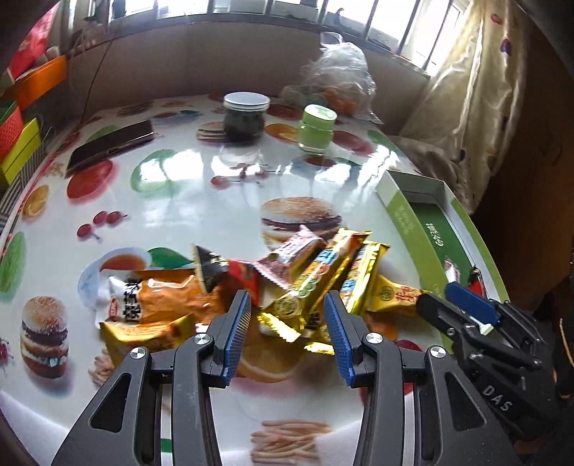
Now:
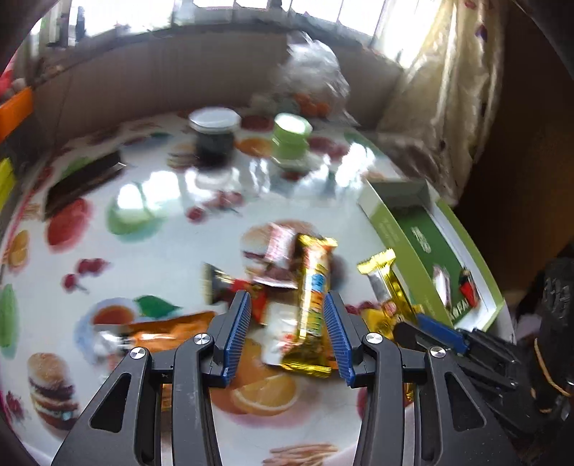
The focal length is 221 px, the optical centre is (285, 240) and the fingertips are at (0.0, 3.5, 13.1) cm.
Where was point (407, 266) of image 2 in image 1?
[420, 254]
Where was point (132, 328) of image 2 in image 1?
[140, 275]
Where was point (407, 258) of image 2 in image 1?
[420, 247]
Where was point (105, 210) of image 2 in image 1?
[128, 171]
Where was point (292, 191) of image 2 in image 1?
[314, 174]
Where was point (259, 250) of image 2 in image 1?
[278, 218]
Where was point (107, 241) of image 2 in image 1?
[128, 197]
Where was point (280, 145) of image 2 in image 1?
[306, 129]
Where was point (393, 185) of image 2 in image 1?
[410, 177]
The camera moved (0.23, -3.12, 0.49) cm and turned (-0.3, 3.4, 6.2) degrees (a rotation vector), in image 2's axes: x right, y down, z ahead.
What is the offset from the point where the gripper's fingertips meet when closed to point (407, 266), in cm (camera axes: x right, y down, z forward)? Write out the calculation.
In image 1: (420, 254)
Lens distortion: too large to triangulate
Depth by eye ≈ 22.0 cm
Right of the camera ≈ 13.7 cm
Down from the camera ≈ 2.8 cm
Offset = (right, down, depth) − fingertips = (13.7, 2.8, 22.0) − (0.0, 3.5, 13.1) = (13.7, -0.7, 8.9) cm
Between the fingers? no
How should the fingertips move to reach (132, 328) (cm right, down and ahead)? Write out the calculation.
In image 1: (140, 275)
Lens distortion: too large to triangulate
Depth by eye ≈ 13.9 cm
Right of the camera ≈ -12.6 cm
Down from the camera ≈ 7.2 cm
Offset = (right, down, depth) − fingertips = (-12.6, 7.2, 13.9) − (0.0, 3.5, 13.1) = (-12.6, 3.7, 0.8) cm
Between the fingers? no
